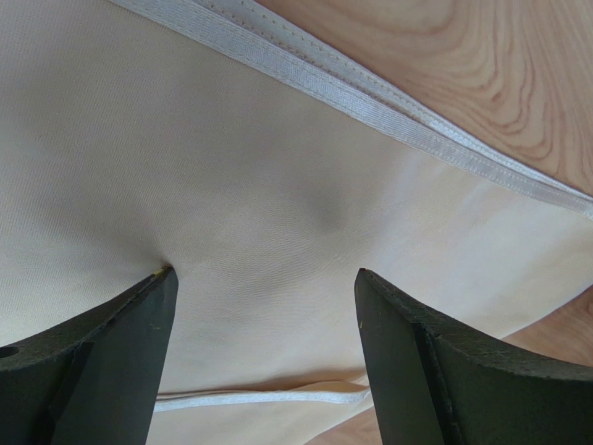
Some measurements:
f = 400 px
Question: The napkin at (238, 166) from pixel (301, 81), distance? Report lengths in cm.
Answer: 3.4 centimetres

Question: need distance pixel (319, 298) to pixel (553, 348)
Report lengths in cm.
Answer: 29.2 centimetres

Question: Say the depth of the napkin at (238, 166). Report lengths in cm.
Answer: 13.5 centimetres

Question: In this image, is pixel (102, 166) over 20 centimetres away from the camera? (Y/N)
Answer: N

Question: Work out how far pixel (301, 81) is from the camera's viewpoint. Report lengths in cm.
Answer: 12.6 centimetres

